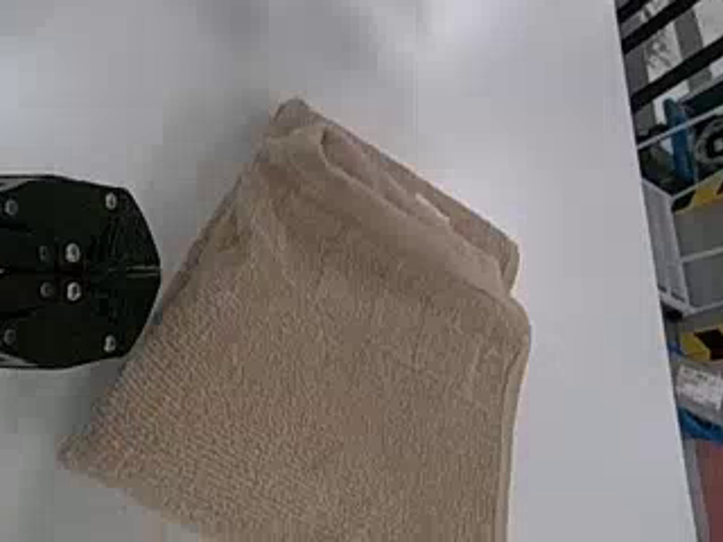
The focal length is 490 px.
- So how far is the spot at pixel (349, 457) from the spot at pixel (290, 518)? Measure in millimetres. Return JSON.
- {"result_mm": 35}
- How far from the camera would you say the spot at pixel (349, 457) is? Measure in millimetres. Return JSON.
- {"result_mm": 214}
- Can you estimate how far the spot at pixel (82, 382) is from the spot at pixel (683, 161)? Measure in millimetres. Return JSON.
- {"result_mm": 2608}
- From the camera's point of view, is the spot at pixel (290, 518) or the spot at pixel (100, 64) farther away? Return JSON.
- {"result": "spot at pixel (100, 64)"}
- What's the distance between the spot at pixel (100, 64) and the spot at pixel (642, 123)? Measure in millimetres. Return JSON.
- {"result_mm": 2670}
